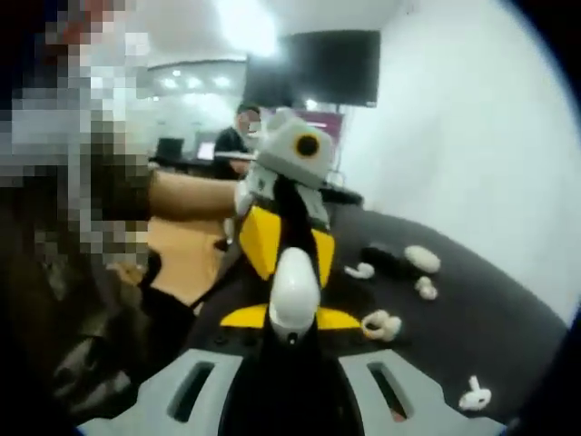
1. How far is it from the wall screen near 331,68 over to the ear-hook earphone near 381,323 (meters)?
0.814 meters
2. What is the Euclidean distance between the point at 359,298 and the white oval charging case near 294,289 (meters)?
0.105 meters
3. What's the distance to the white oval charging case near 294,289 from the camera position (meters)?
0.080 meters
4. Does the point at 393,194 fall at a range of less than 0.6 meters from the camera? (Y/N)
N
5. How much distance lies between the point at 173,113 and the point at 393,194, point to point (meters)?
2.868 meters
6. From the camera, how far is the wall screen near 331,68 (meters)?
0.571 meters
7. I'd like the distance from the camera to the ear-hook earphone near 381,323. Use meters.
0.112 meters
